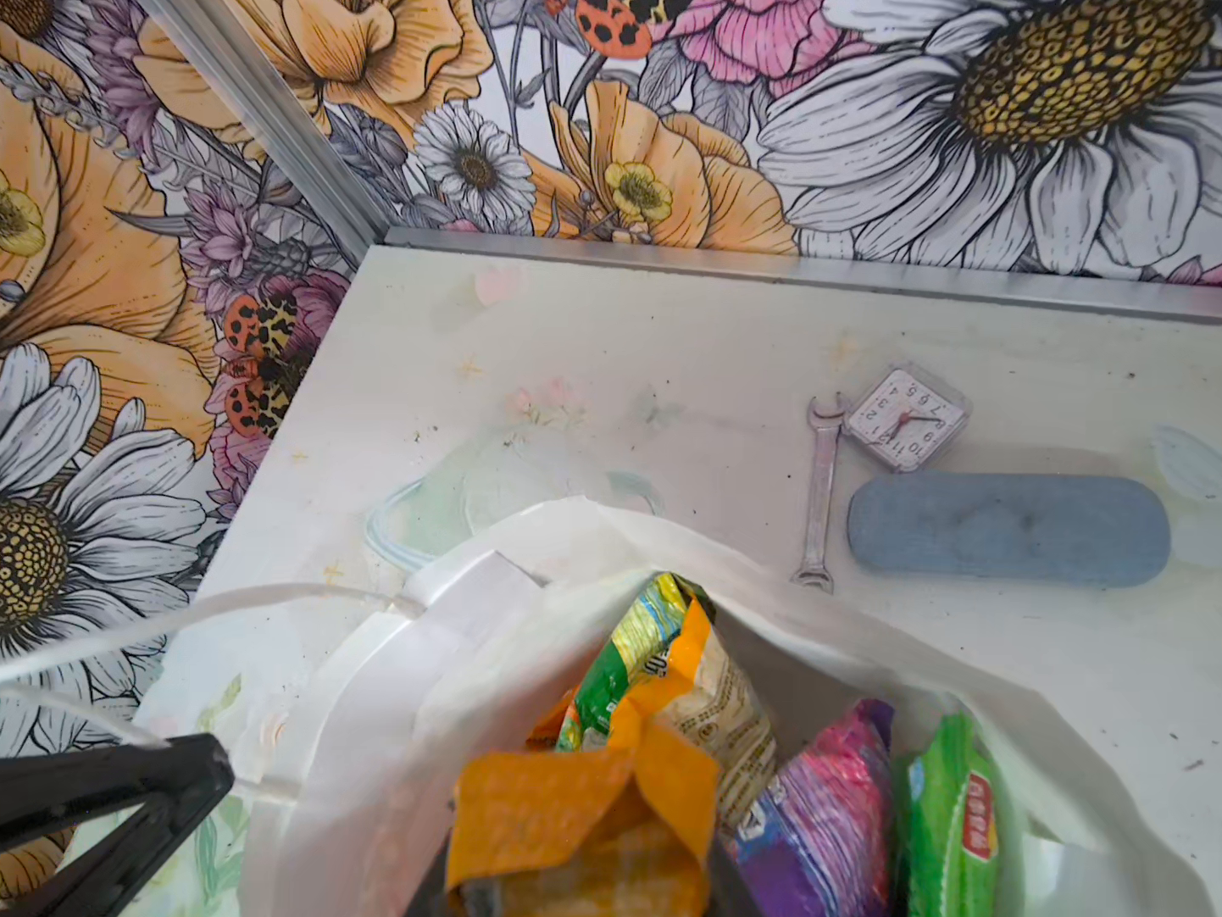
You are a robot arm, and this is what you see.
The camera sees the blue-grey oval case at a depth of 32.4 cm.
The distance from the blue-grey oval case near (1052, 528) to the orange packet near (577, 885) is 37.5 cm.
The physical width of the blue-grey oval case comes out to 5.7 cm.
